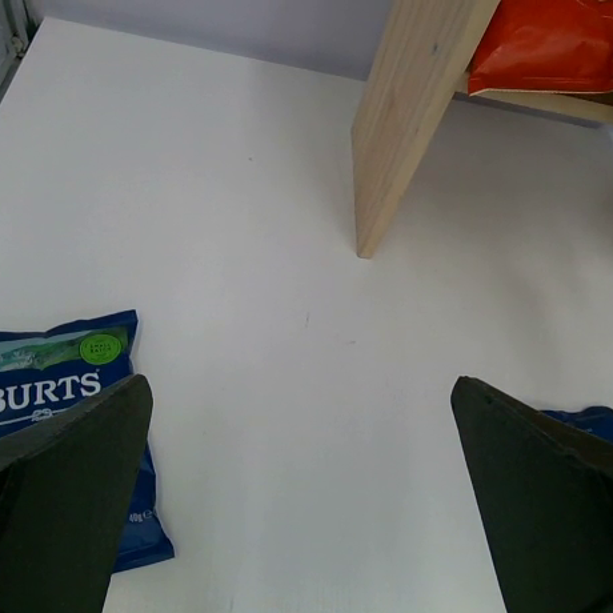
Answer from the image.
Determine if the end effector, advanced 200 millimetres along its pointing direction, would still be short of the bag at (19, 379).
No
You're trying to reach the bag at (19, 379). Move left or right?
Pretty sure it's left.
